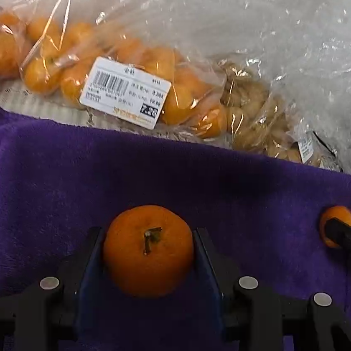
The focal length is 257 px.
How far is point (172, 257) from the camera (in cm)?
10.0
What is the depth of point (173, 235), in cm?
10.4
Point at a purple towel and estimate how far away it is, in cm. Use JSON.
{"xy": [77, 180], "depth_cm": 12.7}
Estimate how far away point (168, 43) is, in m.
0.20
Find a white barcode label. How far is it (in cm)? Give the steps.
Location: (126, 92)
Edge pixels: (86, 77), (162, 105)
Size in the image = √((162 - 86)² + (105 - 77)²) = 81 px
True size ≈ 5.7 cm
Depth = focal length · true size / size in the image = 257 · 5.7 / 81 = 18.1 cm
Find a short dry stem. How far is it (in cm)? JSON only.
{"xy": [152, 235], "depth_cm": 10.1}
